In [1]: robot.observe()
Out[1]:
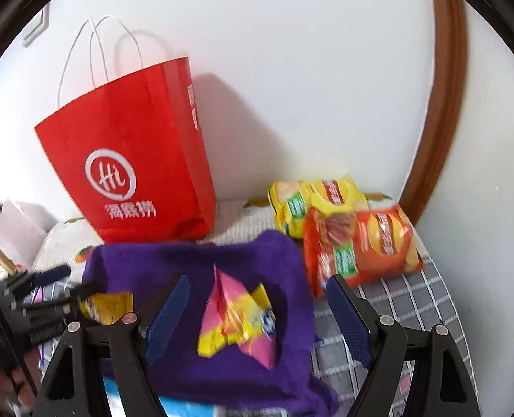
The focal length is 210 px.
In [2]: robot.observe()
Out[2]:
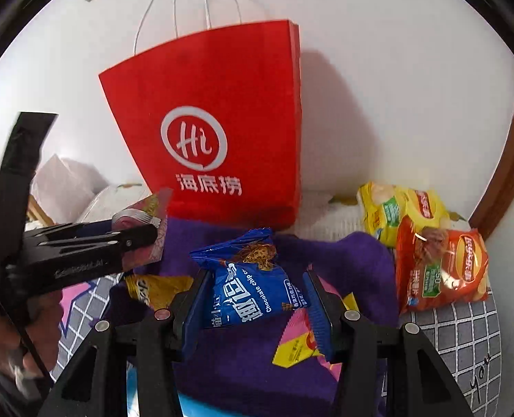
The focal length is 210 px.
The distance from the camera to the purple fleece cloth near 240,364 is 0.18 metres.
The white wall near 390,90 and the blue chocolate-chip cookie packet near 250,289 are 0.32 metres apart.
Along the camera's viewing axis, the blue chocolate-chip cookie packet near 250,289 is 0.09 metres out.
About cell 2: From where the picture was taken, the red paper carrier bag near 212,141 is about 0.21 metres away.
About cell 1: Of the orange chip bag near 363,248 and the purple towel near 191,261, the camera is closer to the orange chip bag.
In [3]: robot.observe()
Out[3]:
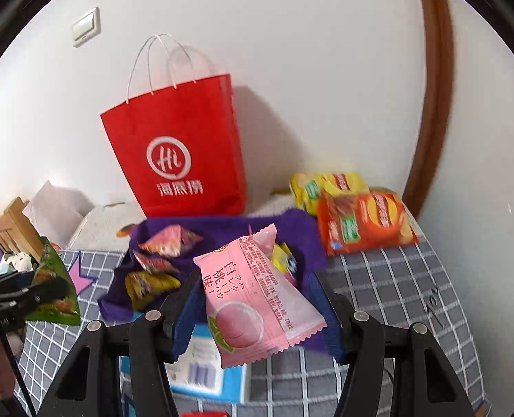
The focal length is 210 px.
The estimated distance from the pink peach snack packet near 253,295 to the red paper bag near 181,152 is 0.29 metres.
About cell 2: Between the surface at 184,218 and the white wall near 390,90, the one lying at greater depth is the surface at 184,218.
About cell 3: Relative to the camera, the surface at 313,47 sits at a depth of 0.31 metres.
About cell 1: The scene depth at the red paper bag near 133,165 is 0.22 metres.
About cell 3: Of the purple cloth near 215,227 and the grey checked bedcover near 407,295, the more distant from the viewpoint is the purple cloth.
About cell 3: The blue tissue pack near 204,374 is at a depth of 0.16 metres.
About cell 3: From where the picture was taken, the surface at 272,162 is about 0.48 metres away.
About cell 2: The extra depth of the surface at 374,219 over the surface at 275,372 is 0.09 metres.
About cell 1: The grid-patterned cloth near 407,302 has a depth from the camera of 0.23 metres.
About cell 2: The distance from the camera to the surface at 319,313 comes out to 0.08 metres.
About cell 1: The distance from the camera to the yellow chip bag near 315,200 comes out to 0.32 metres.
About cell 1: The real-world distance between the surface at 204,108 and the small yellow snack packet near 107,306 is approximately 0.32 metres.
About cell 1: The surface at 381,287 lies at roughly 0.25 metres from the camera.
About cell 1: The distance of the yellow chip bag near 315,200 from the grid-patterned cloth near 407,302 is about 0.22 metres.
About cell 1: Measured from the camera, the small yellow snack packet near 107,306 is 0.21 metres away.
